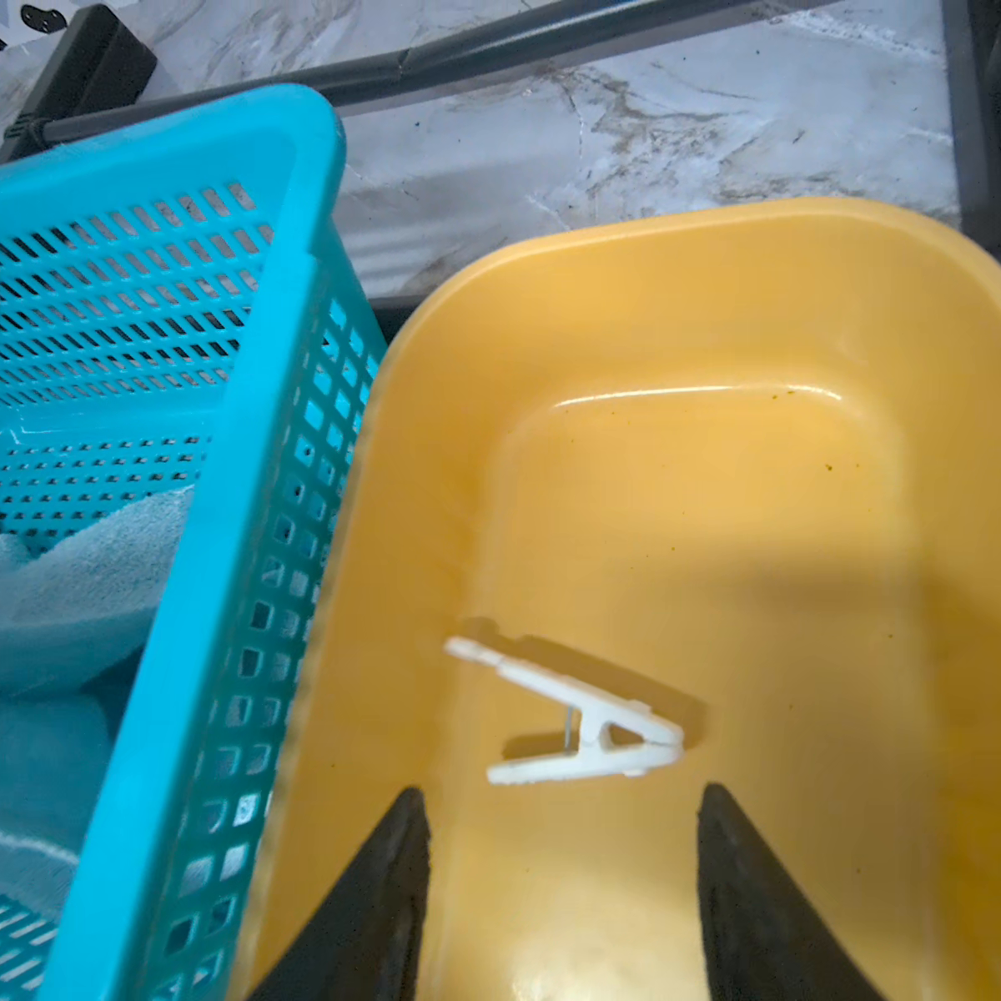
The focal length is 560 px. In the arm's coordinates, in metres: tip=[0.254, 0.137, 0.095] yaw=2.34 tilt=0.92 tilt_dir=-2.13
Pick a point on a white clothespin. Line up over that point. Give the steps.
White clothespin: at (602, 741)
Spot straight below the gripper: (647, 795)
Error right in the picture ≈ -0.012 m
Error up in the picture ≈ 0.013 m
Picture right, in the arm's axes = (cos(yaw), sin(yaw)) = (cos(2.34), sin(2.34)) = (-0.696, 0.718)
Picture up, in the arm's axes = (-sin(yaw), cos(yaw)) = (-0.718, -0.696)
Move = error right * picture right + error up * picture up = -0.012 * (-0.696, 0.718) + 0.013 * (-0.718, -0.696) = (-0.001, -0.018) m
New position = tip + move = (0.254, 0.137) + (-0.001, -0.018) = (0.253, 0.119) m
Distance to move = sqrt((-0.001)^2 + (-0.018)^2) = 0.018 m
Lined up already (within 0.02 m)? 0.018 < 0.02, so yes
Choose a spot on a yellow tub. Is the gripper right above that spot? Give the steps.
Yellow tub: at (726, 486)
Spot straight below the gripper: (647, 795)
Error right in the picture ≈ 0.031 m
Error up in the picture ≈ 0.085 m
Picture right, in the arm's axes = (cos(yaw), sin(yaw)) = (cos(2.34), sin(2.34)) = (-0.696, 0.718)
Picture up, in the arm's axes = (-sin(yaw), cos(yaw)) = (-0.718, -0.696)
Move = error right * picture right + error up * picture up = 0.031 * (-0.696, 0.718) + 0.085 * (-0.718, -0.696) = (-0.083, -0.037) m
New position = tip + move = (0.254, 0.137) + (-0.083, -0.037) = (0.171, 0.100) m
Distance to move = sqrt((-0.083)^2 + (-0.037)^2) = 0.091 m
Lined up (within 0.02 m)? 0.091 >= 0.02, so no
